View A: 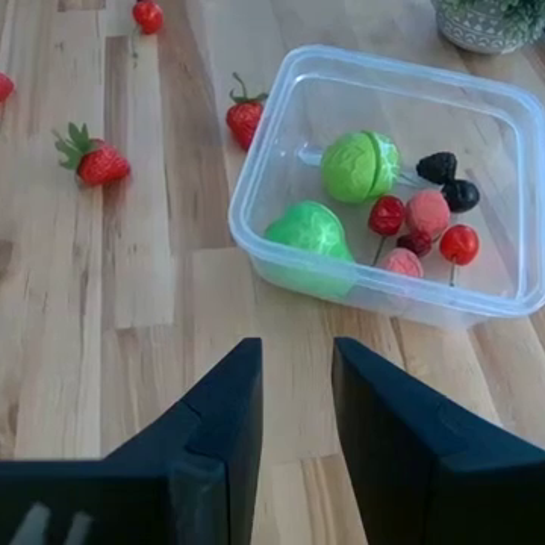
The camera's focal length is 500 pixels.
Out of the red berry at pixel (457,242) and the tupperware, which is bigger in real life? tupperware
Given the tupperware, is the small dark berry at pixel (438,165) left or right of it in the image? right
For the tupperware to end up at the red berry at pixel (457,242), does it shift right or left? right
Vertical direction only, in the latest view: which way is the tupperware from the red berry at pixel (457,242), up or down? up
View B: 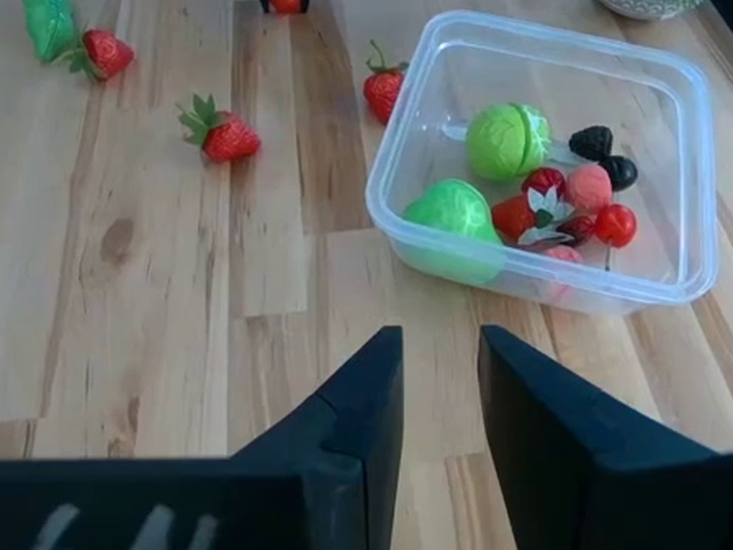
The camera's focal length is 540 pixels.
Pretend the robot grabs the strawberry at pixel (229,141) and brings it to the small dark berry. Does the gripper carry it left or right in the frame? right
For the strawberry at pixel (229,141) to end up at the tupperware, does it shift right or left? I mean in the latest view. right
